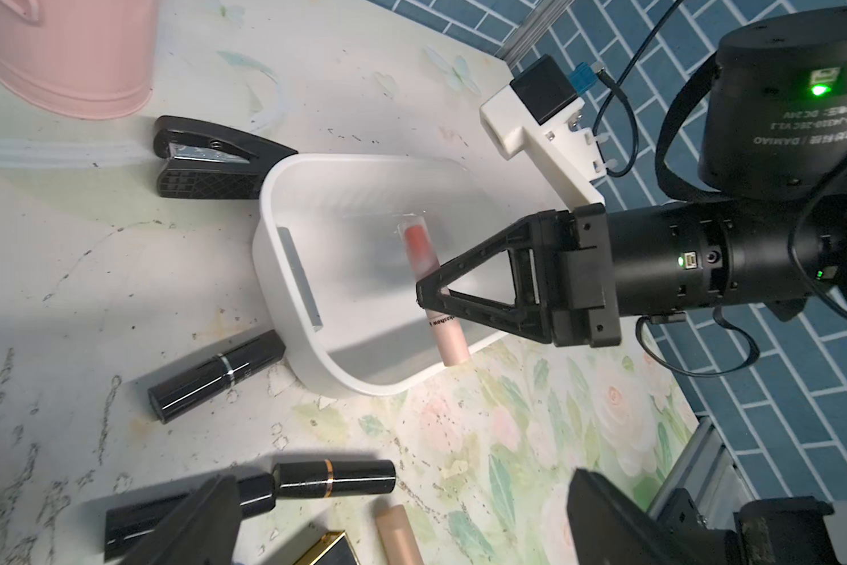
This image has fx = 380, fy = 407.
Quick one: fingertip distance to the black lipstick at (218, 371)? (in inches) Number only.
6.6
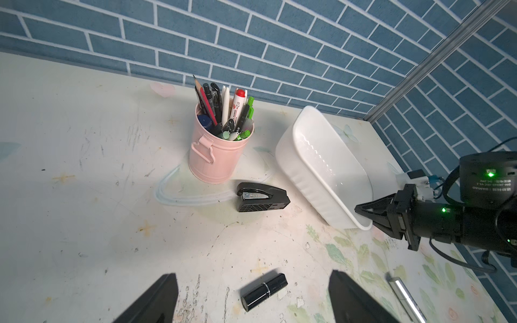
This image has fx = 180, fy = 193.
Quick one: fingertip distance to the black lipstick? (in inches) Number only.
8.3
